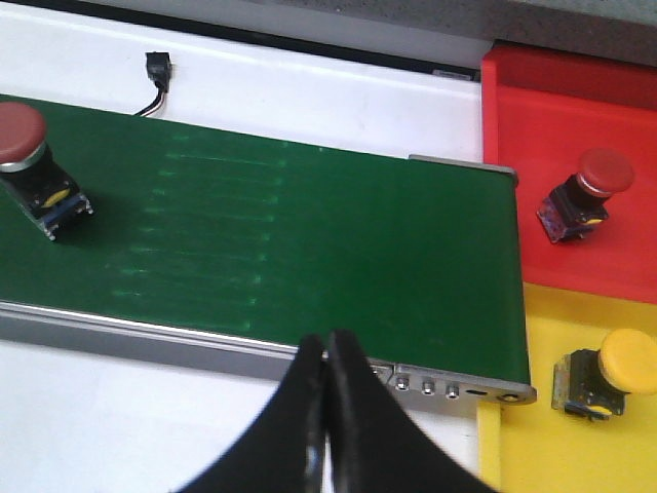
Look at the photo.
**In the left-right direction, how far is the yellow button at pixel (628, 351) from the fingers?
a: 0.166 metres right
b: 0.166 metres left**
a

**How much left-right adjustment before the fingers are lined up with the yellow tray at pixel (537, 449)?
a: 0.132 metres right
b: 0.132 metres left**
a

**How far ahead of the fingertips is the red button at pixel (22, 122), measured along the gripper's pointing direction?
a: 0.091 metres
b: 0.153 metres**
b

